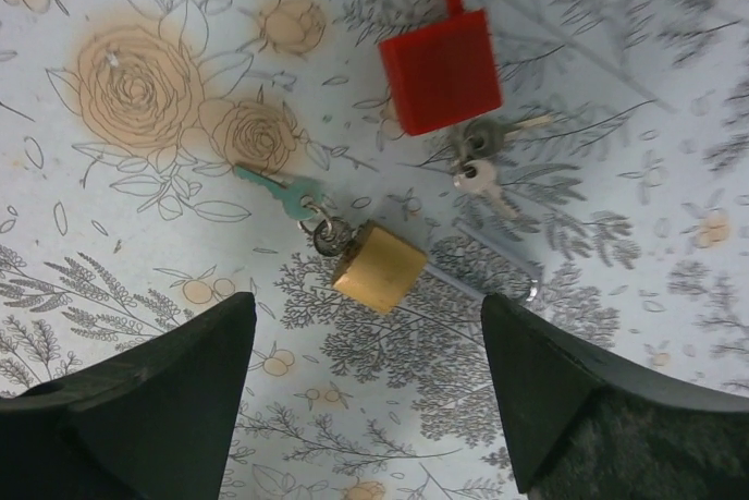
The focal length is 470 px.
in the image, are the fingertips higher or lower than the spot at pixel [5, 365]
The fingertips are higher in the image.
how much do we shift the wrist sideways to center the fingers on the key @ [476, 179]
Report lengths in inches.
Around 1.6 inches to the right.
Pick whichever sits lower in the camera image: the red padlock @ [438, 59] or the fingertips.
The fingertips are lower in the camera image.
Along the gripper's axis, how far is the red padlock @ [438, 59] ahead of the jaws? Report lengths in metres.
The red padlock @ [438, 59] is 0.054 metres ahead.
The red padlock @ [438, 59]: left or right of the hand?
Easy: right.
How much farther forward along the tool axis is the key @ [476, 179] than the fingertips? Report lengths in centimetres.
Roughly 5.0 centimetres ahead of the tips.
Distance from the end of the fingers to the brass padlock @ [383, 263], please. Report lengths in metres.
Looks like 0.029 metres.
